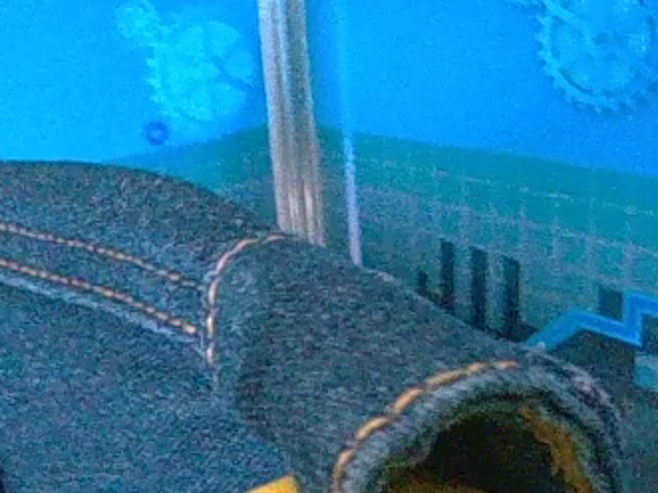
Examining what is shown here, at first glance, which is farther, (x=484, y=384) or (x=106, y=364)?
(x=106, y=364)

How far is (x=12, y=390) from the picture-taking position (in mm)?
131

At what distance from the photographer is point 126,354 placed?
11.4 centimetres

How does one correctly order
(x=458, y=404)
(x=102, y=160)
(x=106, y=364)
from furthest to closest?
1. (x=102, y=160)
2. (x=106, y=364)
3. (x=458, y=404)

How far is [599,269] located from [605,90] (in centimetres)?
16.3

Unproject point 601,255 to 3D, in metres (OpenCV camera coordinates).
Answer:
(0.247, 0.008, 0.698)

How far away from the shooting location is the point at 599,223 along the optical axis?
691 millimetres

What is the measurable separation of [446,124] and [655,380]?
319 millimetres

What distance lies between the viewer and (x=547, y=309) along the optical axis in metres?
0.762

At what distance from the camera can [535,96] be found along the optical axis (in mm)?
706

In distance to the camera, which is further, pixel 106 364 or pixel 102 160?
pixel 102 160

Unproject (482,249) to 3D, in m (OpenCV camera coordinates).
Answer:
(0.160, 0.003, 0.807)

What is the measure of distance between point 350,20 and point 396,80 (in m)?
0.092

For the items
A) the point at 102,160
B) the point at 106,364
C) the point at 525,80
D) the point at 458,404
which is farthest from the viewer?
the point at 102,160

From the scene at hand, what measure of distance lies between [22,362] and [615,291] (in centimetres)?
64.7

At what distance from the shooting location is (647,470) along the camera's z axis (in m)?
0.721

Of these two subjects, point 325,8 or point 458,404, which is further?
point 325,8

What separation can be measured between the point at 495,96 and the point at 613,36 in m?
0.135

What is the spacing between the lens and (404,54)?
32.12 inches

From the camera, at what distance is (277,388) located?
80mm

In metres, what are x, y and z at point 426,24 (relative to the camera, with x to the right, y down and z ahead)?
(0.099, -0.226, 0.781)

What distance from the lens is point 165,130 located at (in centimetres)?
87.0

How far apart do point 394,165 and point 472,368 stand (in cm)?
81.0
